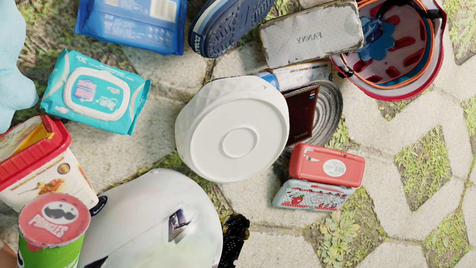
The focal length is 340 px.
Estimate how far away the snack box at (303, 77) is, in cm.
68.9
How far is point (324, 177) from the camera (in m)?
0.710
